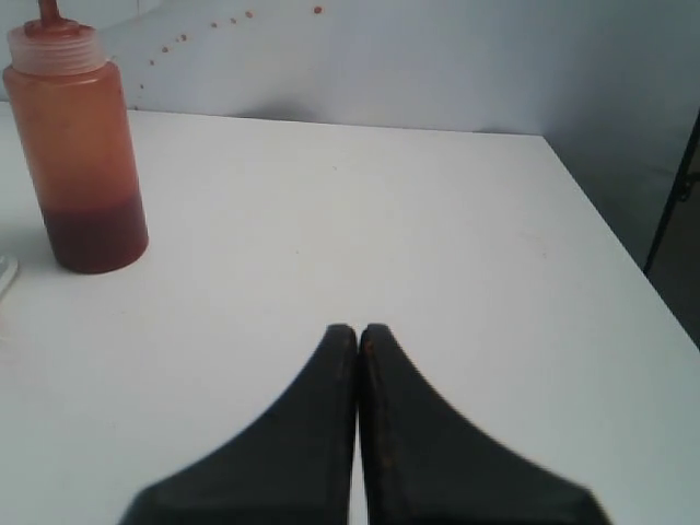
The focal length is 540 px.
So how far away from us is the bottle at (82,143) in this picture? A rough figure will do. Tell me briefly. 35 cm or so.
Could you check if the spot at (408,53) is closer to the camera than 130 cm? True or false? True
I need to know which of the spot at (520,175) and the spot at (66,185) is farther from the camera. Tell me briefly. The spot at (520,175) is the more distant one.
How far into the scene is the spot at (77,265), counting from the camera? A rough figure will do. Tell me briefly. 41 cm, roughly.
